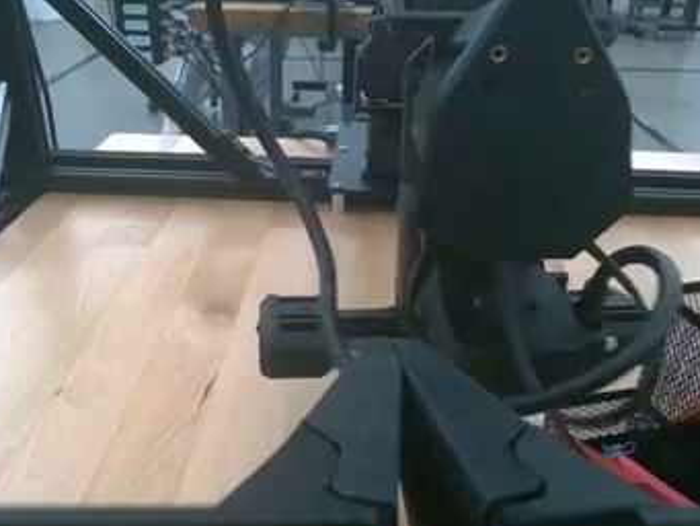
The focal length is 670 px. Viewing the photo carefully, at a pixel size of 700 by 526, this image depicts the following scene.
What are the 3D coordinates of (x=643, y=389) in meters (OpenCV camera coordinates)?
(0.150, 0.065, 0.342)

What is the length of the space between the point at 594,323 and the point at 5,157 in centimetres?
57.1

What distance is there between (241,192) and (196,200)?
0.045 meters

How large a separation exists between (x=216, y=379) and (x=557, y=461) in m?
0.362

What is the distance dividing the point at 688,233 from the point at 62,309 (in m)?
0.538

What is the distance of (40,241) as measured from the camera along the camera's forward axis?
1.845 ft

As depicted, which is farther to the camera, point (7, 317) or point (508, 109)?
point (7, 317)

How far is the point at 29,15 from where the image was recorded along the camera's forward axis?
631 mm

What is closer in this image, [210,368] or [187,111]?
[210,368]

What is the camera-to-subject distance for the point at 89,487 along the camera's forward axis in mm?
329

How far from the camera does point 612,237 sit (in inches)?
23.64

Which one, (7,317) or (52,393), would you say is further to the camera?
(7,317)

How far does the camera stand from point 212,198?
25.68 inches

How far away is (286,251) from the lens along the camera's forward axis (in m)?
0.560

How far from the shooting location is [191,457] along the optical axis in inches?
13.77

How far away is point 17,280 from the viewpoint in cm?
50.6

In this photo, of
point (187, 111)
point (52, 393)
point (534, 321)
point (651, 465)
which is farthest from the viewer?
point (187, 111)

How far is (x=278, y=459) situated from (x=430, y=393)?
2.4 cm

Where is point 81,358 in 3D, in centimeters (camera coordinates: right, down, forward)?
(-17.2, 6.1, 42.2)

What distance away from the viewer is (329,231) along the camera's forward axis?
0.596m

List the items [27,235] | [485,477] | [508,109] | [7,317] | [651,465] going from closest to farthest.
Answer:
1. [485,477]
2. [508,109]
3. [651,465]
4. [7,317]
5. [27,235]

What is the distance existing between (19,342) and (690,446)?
400mm

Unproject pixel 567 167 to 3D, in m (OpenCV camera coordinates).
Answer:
(0.065, -0.028, 0.199)
